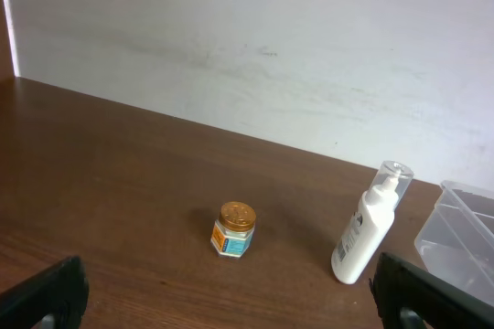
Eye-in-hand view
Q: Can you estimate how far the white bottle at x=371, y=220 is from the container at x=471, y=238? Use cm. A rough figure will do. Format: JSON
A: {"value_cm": 12}
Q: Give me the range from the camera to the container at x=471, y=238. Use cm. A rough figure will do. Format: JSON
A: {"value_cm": 31}
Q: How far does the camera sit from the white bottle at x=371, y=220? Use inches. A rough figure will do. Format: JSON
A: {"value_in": 11}
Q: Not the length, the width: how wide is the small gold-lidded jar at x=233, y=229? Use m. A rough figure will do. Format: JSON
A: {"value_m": 0.04}
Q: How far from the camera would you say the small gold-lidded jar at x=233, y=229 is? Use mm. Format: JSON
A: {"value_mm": 302}
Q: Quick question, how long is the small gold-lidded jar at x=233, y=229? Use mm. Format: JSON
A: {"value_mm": 58}
